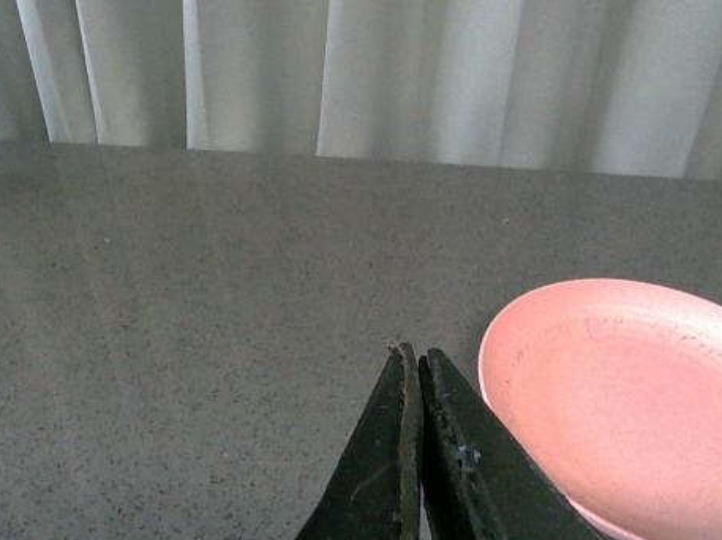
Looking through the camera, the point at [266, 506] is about 14.0 in away.
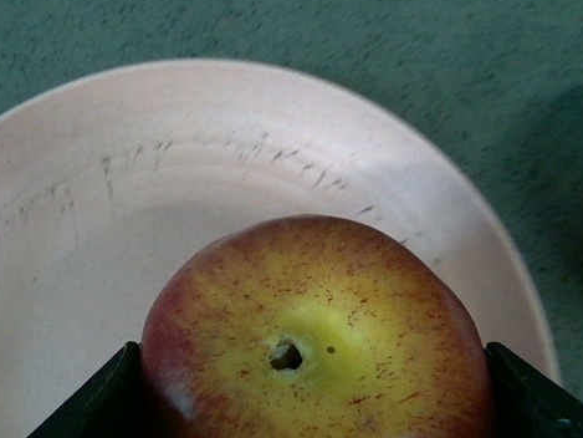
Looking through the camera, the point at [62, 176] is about 7.5 in away.
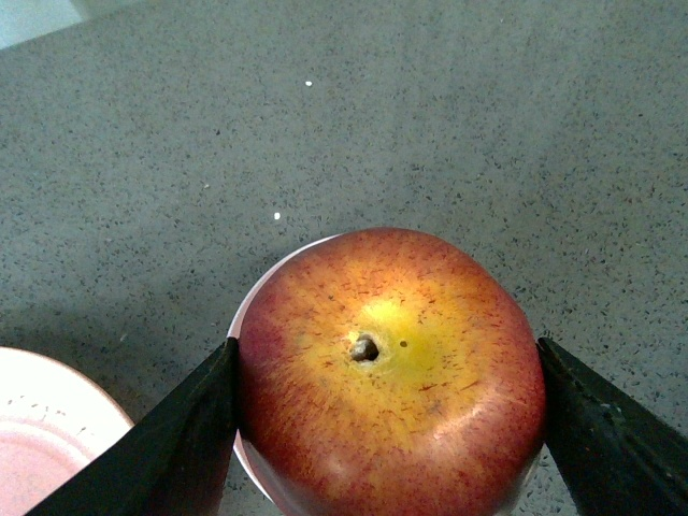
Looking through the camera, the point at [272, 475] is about 3.3 in away.
